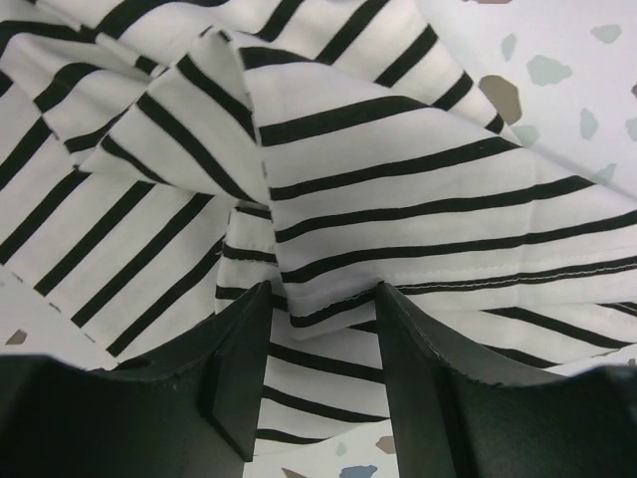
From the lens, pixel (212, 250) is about 15 cm away.
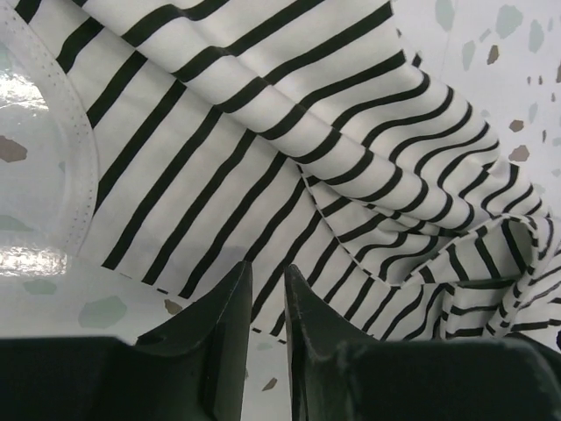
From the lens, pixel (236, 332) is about 9 cm away.
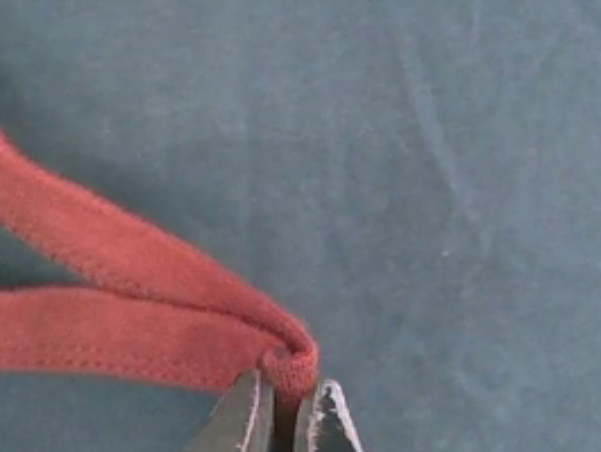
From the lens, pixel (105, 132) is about 19 cm away.
